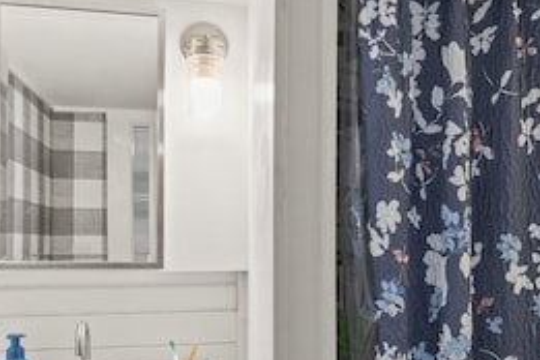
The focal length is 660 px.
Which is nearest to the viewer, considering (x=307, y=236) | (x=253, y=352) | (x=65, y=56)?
(x=307, y=236)

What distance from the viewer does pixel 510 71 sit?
158 centimetres

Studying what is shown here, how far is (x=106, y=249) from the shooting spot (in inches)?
89.7

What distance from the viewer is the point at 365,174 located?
5.02 ft

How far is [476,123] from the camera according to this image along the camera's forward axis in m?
1.59

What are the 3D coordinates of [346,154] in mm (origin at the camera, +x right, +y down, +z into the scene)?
(187, -58, 1575)

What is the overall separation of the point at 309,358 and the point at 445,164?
1.83 feet

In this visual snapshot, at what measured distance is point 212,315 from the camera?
2300mm

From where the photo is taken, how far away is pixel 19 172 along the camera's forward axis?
7.50 feet

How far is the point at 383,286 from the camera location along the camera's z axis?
1.45 m

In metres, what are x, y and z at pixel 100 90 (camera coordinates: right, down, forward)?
(-0.55, -0.28, 2.33)

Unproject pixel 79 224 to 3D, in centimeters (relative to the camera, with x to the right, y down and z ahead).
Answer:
(-62, 16, 228)

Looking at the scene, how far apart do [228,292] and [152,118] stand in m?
0.64

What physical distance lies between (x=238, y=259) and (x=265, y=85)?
80 cm

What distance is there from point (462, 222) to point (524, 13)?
0.56m

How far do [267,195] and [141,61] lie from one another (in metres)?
1.02

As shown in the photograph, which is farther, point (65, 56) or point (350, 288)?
point (65, 56)

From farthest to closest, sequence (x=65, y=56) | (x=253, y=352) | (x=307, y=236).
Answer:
(x=65, y=56)
(x=253, y=352)
(x=307, y=236)

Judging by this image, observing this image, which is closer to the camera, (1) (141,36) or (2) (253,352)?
(2) (253,352)

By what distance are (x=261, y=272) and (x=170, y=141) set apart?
0.79 metres

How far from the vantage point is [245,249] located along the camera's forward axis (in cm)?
227

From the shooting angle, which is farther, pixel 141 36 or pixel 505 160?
pixel 141 36

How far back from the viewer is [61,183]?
230 centimetres
